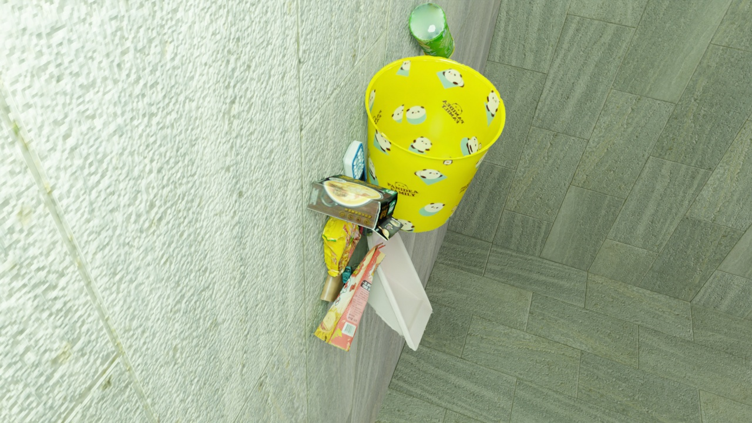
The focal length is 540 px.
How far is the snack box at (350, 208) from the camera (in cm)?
79.9
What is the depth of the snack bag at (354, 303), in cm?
101.1
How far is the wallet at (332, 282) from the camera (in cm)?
102.7
